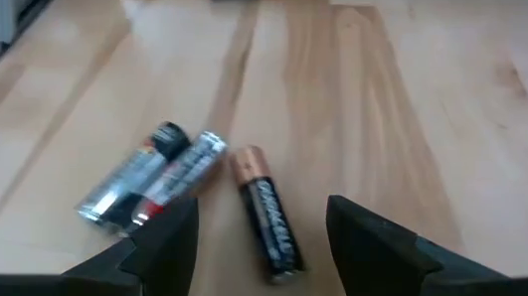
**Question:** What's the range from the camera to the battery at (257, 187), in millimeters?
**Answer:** About 115 millimeters.

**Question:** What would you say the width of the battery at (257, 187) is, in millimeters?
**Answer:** About 12 millimeters.

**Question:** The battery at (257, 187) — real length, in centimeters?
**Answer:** About 5.0 centimeters.

